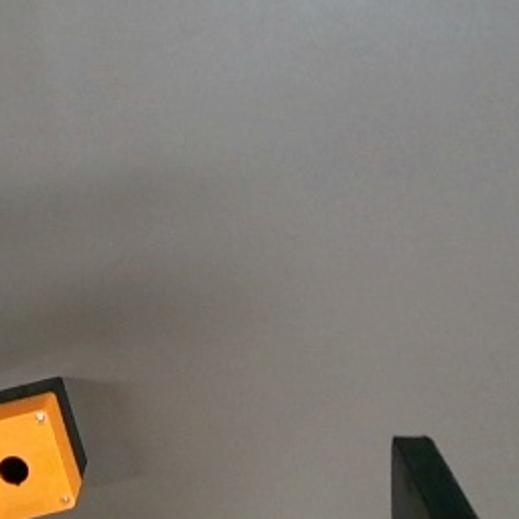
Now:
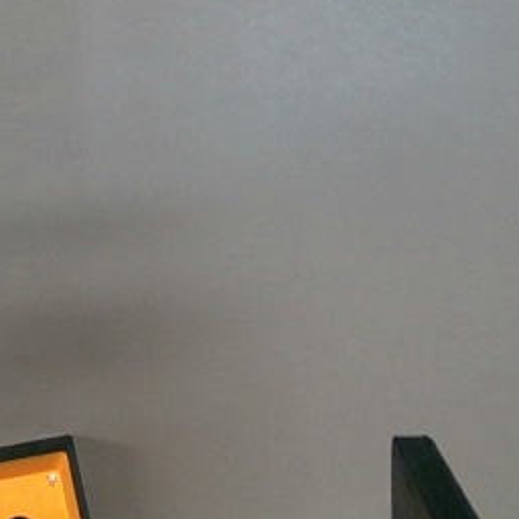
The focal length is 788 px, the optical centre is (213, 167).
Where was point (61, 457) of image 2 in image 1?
[50, 397]
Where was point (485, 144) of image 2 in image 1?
[456, 59]
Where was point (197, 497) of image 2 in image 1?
[189, 430]
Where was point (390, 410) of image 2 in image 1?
[375, 333]
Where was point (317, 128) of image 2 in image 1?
[283, 54]
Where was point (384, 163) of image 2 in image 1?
[353, 85]
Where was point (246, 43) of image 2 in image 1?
out of view
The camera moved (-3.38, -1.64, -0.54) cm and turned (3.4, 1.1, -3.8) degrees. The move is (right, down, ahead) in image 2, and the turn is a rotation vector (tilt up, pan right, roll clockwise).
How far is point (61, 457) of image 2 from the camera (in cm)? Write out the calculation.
Same point in image 1: (50, 397)
Lens distortion: small
With the camera's turn undone = (50, 397) rotated by (-3.4, -1.1, 3.8) degrees = (14, 438)
Disparity in x = 14 − 61 = -47 px
Pixels from centre = 14 − 213 = -199 px
Depth = (focal length × move right − pixels from centre × move ahead) ÷ disparity = (788 × (-3.38) − (-199) × (-0.54)) ÷ (-47) = (-2663.44 − 107.46) ÷ (-47) = -2770.9 ÷ (-47) = 59.0 cm
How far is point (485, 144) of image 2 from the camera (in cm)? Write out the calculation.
Same point in image 1: (456, 59)
Lens distortion: small
With the camera's turn undone = (456, 59) rotated by (-3.4, -1.1, 3.8) degrees = (443, 122)
Disparity in x = 443 − 485 = -42 px
Pixels from centre = 443 − 213 = 230 px
Depth = (focal length × move right − pixels from centre × move ahead) ÷ disparity = (788 × (-3.38) − 230 × (-0.54)) ÷ (-42) = (-2663.44 − (-124.2)) ÷ (-42) = -2539.24 ÷ (-42) = 60.5 cm
